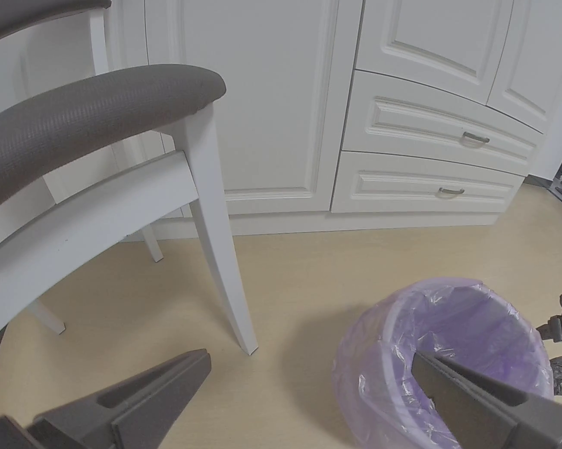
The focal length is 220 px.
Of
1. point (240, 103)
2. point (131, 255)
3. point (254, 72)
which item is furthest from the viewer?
point (131, 255)

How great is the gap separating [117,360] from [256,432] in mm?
320

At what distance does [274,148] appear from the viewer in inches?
19.46

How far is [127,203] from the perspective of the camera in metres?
0.133

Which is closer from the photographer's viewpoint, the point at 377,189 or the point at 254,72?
the point at 254,72

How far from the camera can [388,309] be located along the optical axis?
21.4 cm

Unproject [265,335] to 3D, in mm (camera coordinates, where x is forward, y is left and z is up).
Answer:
(425, 35, -225)

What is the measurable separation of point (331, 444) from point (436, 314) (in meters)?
0.274

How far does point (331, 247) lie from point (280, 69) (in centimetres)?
46.1

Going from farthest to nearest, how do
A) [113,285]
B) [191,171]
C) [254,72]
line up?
1. [113,285]
2. [254,72]
3. [191,171]

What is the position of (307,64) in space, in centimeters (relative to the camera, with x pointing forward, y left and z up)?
(38.4, -4.3, 31.1)

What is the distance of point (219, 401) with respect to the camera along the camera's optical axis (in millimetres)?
320

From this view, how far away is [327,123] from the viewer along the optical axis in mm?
461

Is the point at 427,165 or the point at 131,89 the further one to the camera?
the point at 427,165

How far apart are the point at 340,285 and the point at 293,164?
1.030 ft

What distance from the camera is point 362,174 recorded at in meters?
0.547

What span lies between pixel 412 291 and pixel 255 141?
0.419 metres

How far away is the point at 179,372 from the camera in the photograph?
0.069 meters

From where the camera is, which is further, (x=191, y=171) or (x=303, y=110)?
(x=303, y=110)

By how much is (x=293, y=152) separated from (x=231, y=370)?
472mm

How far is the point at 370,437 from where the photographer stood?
6.19 inches

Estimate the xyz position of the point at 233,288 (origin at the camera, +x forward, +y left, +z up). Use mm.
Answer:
(259, 58, -75)

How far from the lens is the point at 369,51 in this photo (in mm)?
362
